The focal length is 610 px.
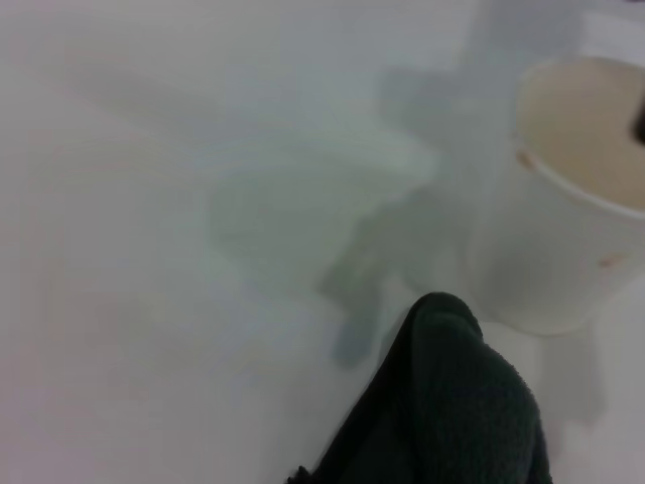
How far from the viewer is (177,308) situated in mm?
215

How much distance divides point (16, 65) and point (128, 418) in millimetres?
176

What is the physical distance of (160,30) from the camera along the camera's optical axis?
304mm

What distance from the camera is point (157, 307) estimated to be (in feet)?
0.70

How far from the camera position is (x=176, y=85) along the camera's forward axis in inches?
11.13

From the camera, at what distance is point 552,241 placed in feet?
0.60

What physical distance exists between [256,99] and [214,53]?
0.120 feet

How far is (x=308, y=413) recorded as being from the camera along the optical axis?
0.20 m

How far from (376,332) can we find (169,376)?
0.239ft

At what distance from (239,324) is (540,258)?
0.335 ft

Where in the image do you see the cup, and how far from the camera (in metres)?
(564, 212), 0.170 metres

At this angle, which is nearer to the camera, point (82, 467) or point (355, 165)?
point (82, 467)

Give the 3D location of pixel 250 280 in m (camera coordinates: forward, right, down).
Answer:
(0.226, -0.024, 0.013)

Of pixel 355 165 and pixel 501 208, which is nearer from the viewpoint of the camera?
pixel 501 208

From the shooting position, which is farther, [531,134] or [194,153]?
[194,153]

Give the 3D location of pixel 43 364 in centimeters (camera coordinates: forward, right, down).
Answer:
(19.7, -8.6, 3.8)

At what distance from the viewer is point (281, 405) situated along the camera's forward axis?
20.0cm

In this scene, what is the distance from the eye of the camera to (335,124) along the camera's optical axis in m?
0.28
